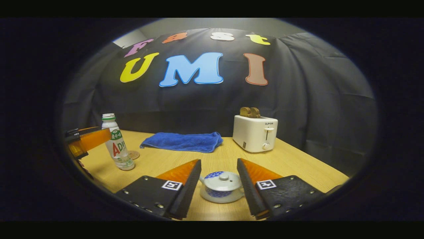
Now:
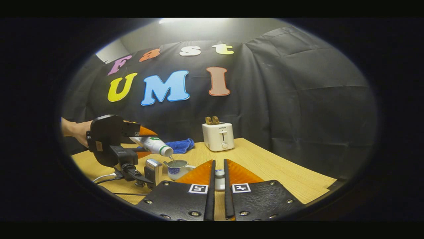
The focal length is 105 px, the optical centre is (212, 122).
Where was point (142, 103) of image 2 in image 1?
[161, 84]
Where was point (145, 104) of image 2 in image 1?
[165, 85]
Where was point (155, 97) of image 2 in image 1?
[178, 78]
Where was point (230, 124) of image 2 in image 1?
[275, 120]
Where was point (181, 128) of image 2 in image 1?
[207, 118]
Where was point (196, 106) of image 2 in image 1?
[228, 93]
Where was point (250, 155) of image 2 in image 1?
[296, 161]
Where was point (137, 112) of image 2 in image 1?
[153, 94]
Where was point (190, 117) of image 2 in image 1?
[220, 106]
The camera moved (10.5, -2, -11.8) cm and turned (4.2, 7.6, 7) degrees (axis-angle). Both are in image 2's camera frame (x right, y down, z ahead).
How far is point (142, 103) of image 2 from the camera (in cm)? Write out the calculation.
Same point in image 1: (161, 84)
Lens distortion: too large to triangulate
Depth by eye ≈ 62.6 cm
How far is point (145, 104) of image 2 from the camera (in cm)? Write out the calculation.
Same point in image 1: (165, 85)
Lens distortion: too large to triangulate
Depth by eye ≈ 62.9 cm
